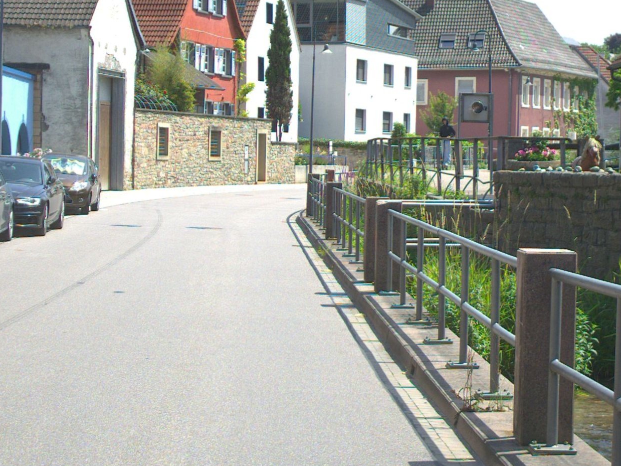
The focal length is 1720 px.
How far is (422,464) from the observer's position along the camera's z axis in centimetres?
985

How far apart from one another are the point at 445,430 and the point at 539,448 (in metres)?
1.70

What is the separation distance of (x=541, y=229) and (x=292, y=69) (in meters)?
59.2

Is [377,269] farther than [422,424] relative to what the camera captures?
Yes

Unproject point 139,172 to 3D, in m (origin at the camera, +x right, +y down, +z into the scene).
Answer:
(-6.14, -2.14, 61.52)

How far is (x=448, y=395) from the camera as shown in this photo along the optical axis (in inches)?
490

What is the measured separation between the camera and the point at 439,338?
1584cm

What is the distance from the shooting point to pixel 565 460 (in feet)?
30.9

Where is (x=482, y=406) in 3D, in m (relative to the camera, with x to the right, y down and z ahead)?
(1.14, 1.14, 11.34)

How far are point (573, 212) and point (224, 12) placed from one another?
190ft

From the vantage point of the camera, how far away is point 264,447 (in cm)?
1029

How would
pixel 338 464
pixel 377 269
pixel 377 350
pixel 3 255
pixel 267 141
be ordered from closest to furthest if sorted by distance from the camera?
pixel 338 464
pixel 377 350
pixel 377 269
pixel 3 255
pixel 267 141

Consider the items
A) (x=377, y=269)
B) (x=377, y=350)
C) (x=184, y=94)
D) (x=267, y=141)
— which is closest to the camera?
(x=377, y=350)

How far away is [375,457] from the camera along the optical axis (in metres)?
10.1

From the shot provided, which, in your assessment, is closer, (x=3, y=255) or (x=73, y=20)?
(x=3, y=255)

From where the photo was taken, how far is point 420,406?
40.5 ft

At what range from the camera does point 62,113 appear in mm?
57056

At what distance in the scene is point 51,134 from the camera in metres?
57.1

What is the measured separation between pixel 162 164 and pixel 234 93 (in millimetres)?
14801

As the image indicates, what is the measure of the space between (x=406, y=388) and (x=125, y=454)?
4.04 m

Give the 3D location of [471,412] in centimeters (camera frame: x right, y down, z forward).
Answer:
(107, 117, 1137)

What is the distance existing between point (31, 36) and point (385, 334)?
41427 millimetres
